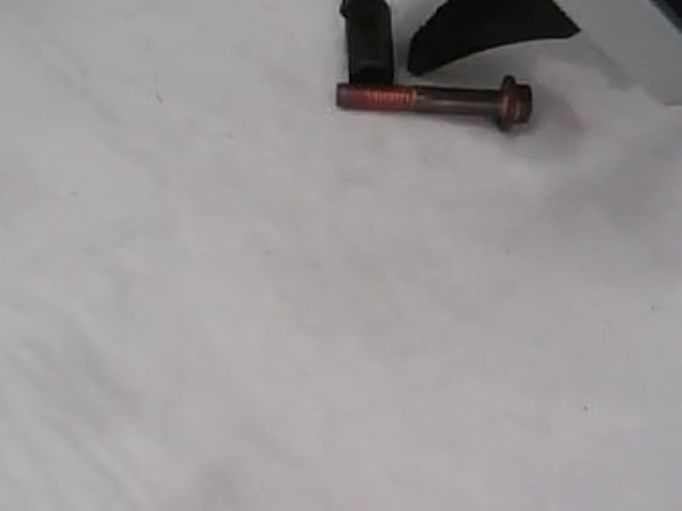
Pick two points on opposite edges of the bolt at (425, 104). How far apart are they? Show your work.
Physical size ≈ 7.2 cm
Opposite edges: (337, 104), (532, 104)
Size in pixels = 532 - 337 = 195 px
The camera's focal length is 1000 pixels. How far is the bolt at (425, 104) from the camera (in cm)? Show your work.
Distance from the camera = focal length · physical size / size in pixels = 1000 · 7.2 / 195 = 36.9 cm
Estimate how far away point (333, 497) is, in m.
0.31
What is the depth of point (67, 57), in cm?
36.0
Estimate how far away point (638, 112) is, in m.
0.40
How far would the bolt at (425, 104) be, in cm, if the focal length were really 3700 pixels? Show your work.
Distance from the camera = focal length · physical size / size in pixels = 3700 · 7.2 / 195 = 136.6 cm
